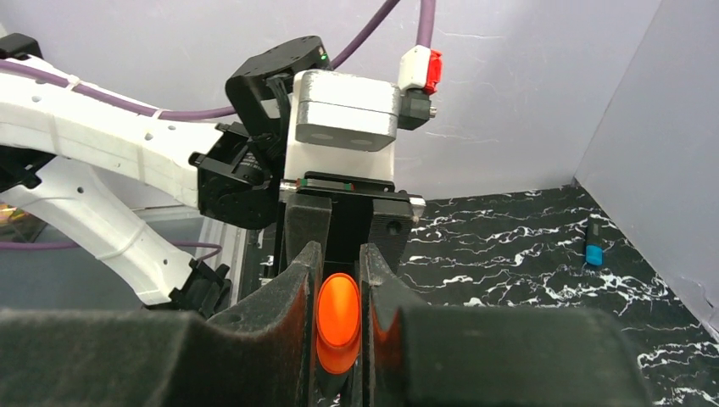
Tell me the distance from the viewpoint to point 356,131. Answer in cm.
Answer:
The range from the camera to point 356,131 is 14.7 centimeters.
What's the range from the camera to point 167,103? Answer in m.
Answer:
The distance from the camera to point 167,103 is 0.621 meters.
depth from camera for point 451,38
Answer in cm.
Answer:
The distance from the camera to point 451,38 is 60.9 centimeters.
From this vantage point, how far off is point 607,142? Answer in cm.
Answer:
The distance from the camera to point 607,142 is 74.2 centimeters.
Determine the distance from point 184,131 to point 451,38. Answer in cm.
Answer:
Straight-line distance, point 184,131 to point 451,38: 48.6 centimeters.
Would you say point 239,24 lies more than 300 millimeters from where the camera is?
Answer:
Yes.
